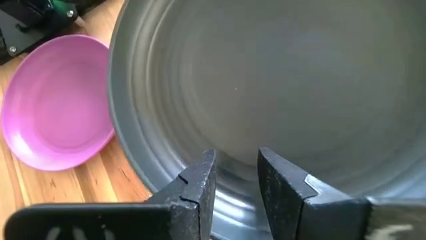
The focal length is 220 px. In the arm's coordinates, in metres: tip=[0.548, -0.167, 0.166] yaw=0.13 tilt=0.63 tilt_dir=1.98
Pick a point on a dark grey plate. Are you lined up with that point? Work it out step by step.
Dark grey plate: pixel (286, 94)
Where the gripper would land if lowered vertically: (240, 159)
Offset right in the picture: about 0.027 m
Offset up in the picture: about 0.038 m
Picture right, in the arm's axes = (cos(yaw), sin(yaw)) = (cos(0.13), sin(0.13)) = (0.992, 0.130)
Picture up, in the arm's axes = (-sin(yaw), cos(yaw)) = (-0.130, 0.992)
Move = offset right * picture right + offset up * picture up = 0.027 * (0.992, 0.130) + 0.038 * (-0.130, 0.992) = (0.022, 0.041) m
Goal = tip + move = (0.548, -0.167) + (0.022, 0.041) = (0.570, -0.126) m
Distance to move = sqrt(0.022^2 + 0.041^2) = 0.047 m
Lined up (within 0.02 m)? 0.047 >= 0.02, so no
